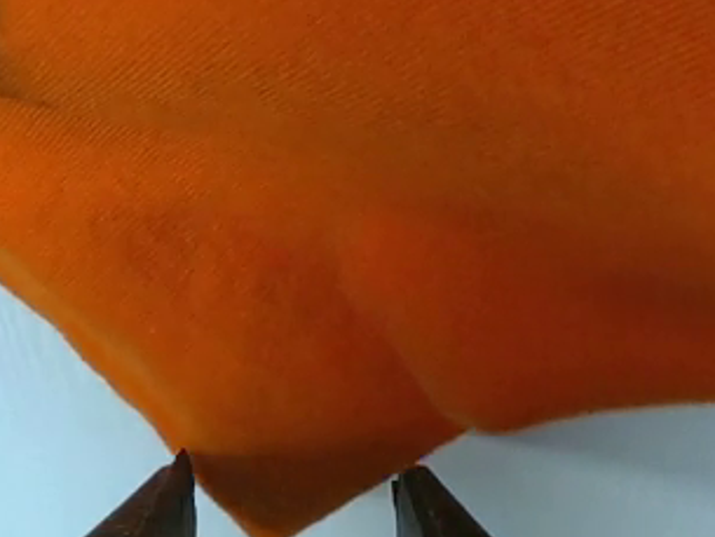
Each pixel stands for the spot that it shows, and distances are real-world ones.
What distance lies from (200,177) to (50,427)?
87mm

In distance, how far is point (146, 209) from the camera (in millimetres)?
136

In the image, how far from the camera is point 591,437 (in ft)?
0.497

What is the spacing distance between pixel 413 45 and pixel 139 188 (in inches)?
1.78

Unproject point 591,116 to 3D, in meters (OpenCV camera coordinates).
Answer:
(0.029, -0.019, 0.117)

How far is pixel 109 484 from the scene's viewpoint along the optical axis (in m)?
0.192

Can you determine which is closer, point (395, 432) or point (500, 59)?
point (500, 59)

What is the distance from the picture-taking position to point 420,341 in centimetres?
13.7

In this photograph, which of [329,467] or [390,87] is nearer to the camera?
[390,87]

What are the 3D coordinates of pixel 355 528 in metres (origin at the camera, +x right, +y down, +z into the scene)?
(0.000, 0.050, 0.175)

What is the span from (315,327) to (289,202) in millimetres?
20

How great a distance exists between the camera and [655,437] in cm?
14.8

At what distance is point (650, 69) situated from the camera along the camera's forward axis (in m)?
0.115

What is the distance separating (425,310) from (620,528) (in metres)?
0.056

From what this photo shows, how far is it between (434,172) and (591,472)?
6.2 centimetres

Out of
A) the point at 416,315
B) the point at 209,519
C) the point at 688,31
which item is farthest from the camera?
the point at 209,519

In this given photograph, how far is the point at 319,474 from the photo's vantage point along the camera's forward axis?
15.2 cm

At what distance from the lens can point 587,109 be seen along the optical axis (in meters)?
0.117

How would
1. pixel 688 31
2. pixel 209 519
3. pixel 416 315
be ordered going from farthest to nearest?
pixel 209 519 → pixel 416 315 → pixel 688 31

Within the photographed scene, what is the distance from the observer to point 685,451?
147mm

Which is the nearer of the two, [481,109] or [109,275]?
[481,109]

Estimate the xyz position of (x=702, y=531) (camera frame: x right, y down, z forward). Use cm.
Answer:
(5.8, 4.4, 15.1)
